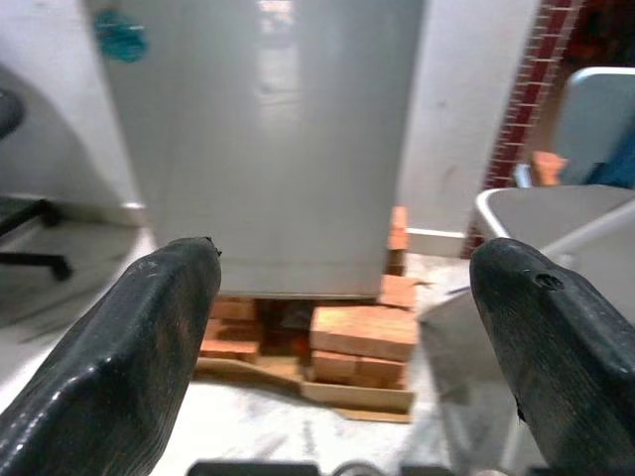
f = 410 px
Q1. What is the Euclidean distance between pixel (299, 397) and pixel (109, 57) in m?
A1. 0.715 m

Q2. From the camera, how far is pixel (299, 397) in m?
A2. 0.867 m

Q3. Could you tell me how far apart pixel (203, 401) and pixel (122, 307) really are in m?
A3. 0.887 m

Q4. What's the camera's distance to pixel (149, 436) in m?
A4. 0.067 m

